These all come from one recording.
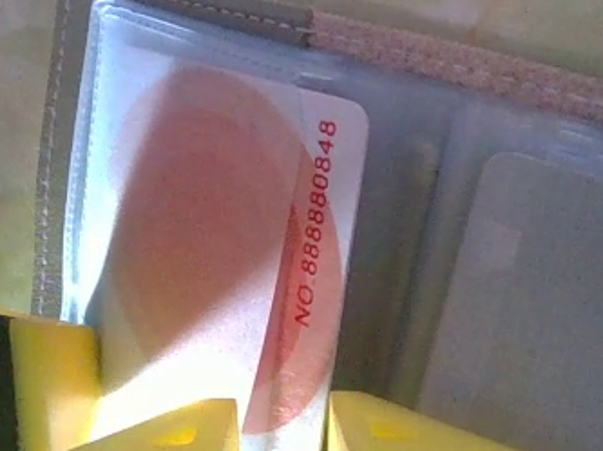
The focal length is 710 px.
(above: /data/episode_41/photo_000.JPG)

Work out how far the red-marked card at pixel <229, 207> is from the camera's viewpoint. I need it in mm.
107
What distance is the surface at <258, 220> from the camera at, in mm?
104
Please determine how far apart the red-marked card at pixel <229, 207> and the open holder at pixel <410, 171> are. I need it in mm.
28
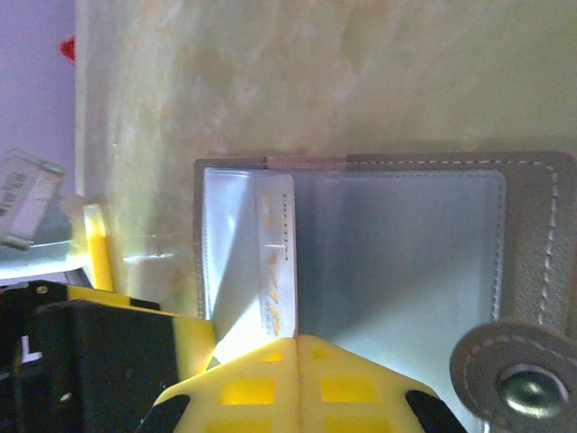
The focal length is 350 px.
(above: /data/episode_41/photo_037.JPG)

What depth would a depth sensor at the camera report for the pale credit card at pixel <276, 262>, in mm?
121
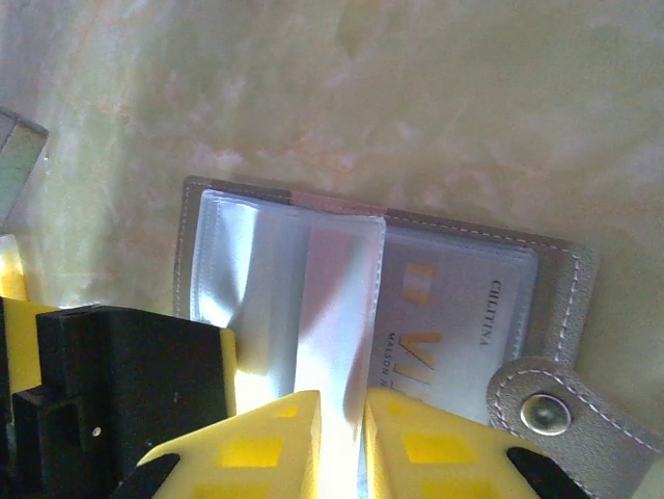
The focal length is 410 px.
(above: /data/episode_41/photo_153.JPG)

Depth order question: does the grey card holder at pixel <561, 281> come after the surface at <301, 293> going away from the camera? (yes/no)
No.
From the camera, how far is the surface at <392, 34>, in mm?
132
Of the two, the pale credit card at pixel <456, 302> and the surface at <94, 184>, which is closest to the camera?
pale credit card at pixel <456, 302>
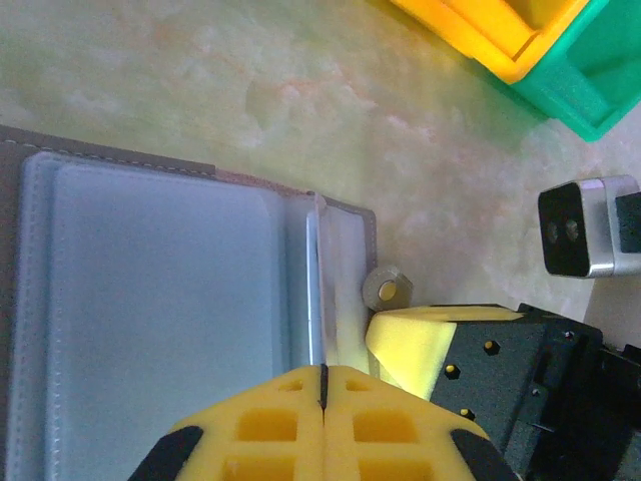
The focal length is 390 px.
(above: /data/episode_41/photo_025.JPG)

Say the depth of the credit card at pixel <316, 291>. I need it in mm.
148
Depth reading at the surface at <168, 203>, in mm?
126
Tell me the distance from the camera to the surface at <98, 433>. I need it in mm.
104
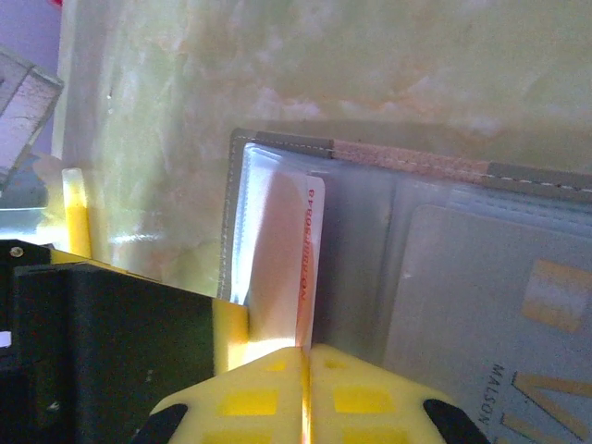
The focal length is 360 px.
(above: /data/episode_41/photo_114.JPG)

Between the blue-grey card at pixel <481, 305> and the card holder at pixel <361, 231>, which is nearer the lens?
blue-grey card
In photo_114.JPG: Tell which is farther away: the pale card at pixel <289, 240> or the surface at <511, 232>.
pale card at pixel <289, 240>
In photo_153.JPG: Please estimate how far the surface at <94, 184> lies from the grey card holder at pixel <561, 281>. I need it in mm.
265
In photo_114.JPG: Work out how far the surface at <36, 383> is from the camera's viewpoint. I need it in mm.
78
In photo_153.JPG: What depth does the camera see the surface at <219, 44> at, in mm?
183
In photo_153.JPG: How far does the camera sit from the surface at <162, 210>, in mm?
210
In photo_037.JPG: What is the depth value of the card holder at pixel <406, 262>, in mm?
100
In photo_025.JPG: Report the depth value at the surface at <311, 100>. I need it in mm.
181
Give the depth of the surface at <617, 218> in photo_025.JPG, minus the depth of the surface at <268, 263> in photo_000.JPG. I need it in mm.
44
